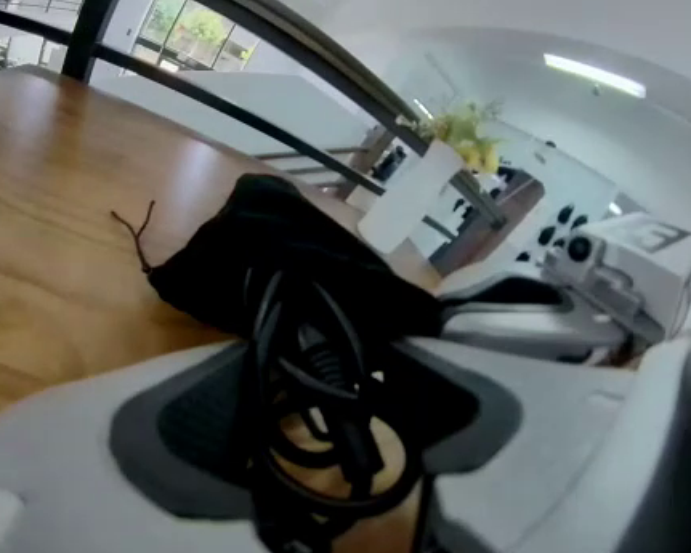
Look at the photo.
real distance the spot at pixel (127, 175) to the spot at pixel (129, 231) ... 9 cm
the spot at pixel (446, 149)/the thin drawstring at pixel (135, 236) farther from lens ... The spot at pixel (446, 149)
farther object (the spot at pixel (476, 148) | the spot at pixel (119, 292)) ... The spot at pixel (476, 148)
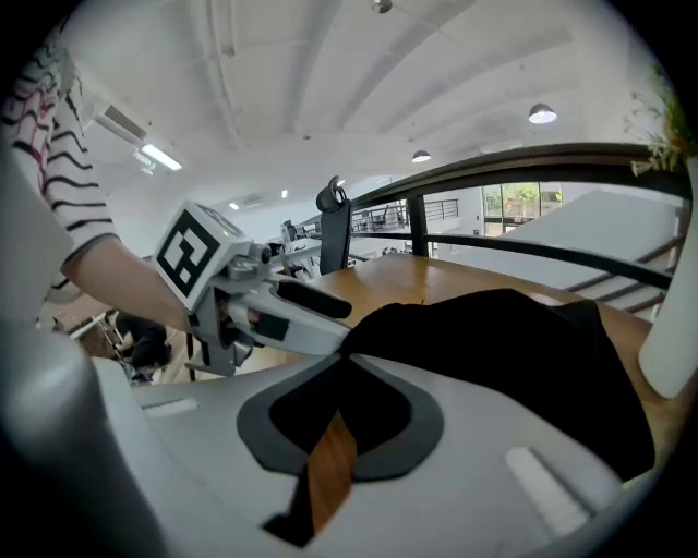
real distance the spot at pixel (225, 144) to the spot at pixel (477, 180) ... 513 cm
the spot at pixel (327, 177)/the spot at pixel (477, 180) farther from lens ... The spot at pixel (327, 177)
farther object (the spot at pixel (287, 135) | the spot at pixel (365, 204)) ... The spot at pixel (287, 135)
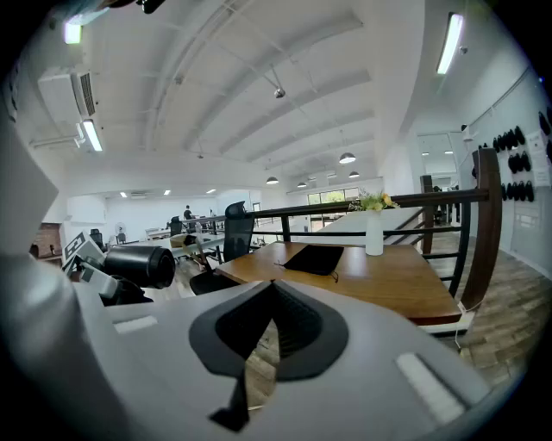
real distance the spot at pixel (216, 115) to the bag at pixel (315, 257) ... 414 cm
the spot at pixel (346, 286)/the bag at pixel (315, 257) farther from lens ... The bag at pixel (315, 257)
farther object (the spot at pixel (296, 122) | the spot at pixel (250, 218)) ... The spot at pixel (296, 122)
